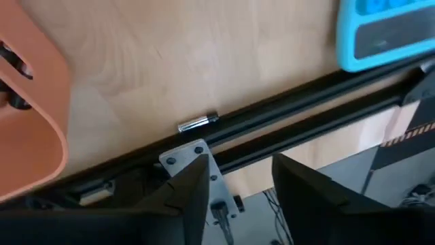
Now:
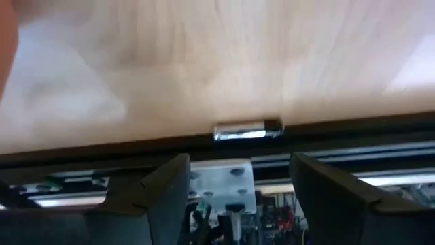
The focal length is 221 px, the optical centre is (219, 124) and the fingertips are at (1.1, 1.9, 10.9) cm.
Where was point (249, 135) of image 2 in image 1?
[200, 124]
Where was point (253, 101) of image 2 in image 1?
[194, 100]
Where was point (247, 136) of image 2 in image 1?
[198, 124]
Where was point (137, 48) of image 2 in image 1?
[125, 80]
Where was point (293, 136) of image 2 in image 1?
[225, 118]
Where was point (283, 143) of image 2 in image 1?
[221, 123]
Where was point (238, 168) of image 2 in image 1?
[198, 145]
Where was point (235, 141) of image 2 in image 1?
[192, 129]
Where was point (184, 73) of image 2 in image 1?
[151, 90]
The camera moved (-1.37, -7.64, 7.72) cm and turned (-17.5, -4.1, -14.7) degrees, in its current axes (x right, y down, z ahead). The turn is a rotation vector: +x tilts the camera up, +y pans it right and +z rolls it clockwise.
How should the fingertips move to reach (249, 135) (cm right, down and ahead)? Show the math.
Match in image 1: (200, 124)
Lens distortion: small
With the camera's turn undone = (200, 124) rotated by (17.5, 4.1, 14.7) degrees = (225, 52)
Parallax in y = 52 − 135 = -83 px
Pixels from centre = 52 − 124 = -72 px
Depth = (focal length × move down − pixels from centre × move ahead) ÷ parallax = (221 × (-7.64) − (-72) × 7.72) ÷ (-83) = (-1688.44 − (-555.84)) ÷ (-83) = -1132.6 ÷ (-83) = 13.6 cm
Right of the camera = (x − centre x) × depth ÷ focal length = (249 − 219) × 13.6 ÷ 221 = 1.8 cm
Down from the camera = (y − centre y) × depth ÷ focal length = (135 − 124) × 13.6 ÷ 221 = 0.7 cm
Offset = (right, down, depth) − fingertips = (1.8, 0.7, 13.6) − (1.1, 1.9, 10.9) = (0.7, -1.2, 2.7) cm
Would closing now pinch that exact spot? no
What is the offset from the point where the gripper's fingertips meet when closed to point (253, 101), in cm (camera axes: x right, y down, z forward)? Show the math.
Match in image 1: (194, 100)
Lens distortion: small
With the camera's turn undone = (194, 100) rotated by (17.5, 4.1, 14.7) degrees = (225, 24)
Parallax in y = 24 − 101 = -77 px
Pixels from centre = 24 − 124 = -100 px
Depth = (focal length × move down − pixels from centre × move ahead) ÷ parallax = (221 × (-7.64) − (-100) × 7.72) ÷ (-77) = (-1688.44 − (-772)) ÷ (-77) = -916.44 ÷ (-77) = 11.9 cm
Right of the camera = (x − centre x) × depth ÷ focal length = (253 − 219) × 11.9 ÷ 221 = 1.8 cm
Down from the camera = (y − centre y) × depth ÷ focal length = (101 − 124) × 11.9 ÷ 221 = -1.2 cm
Offset = (right, down, depth) − fingertips = (1.8, -1.2, 11.9) − (1.1, 1.9, 10.9) = (0.7, -3.1, 1.0) cm
Would closing now pinch that exact spot? no
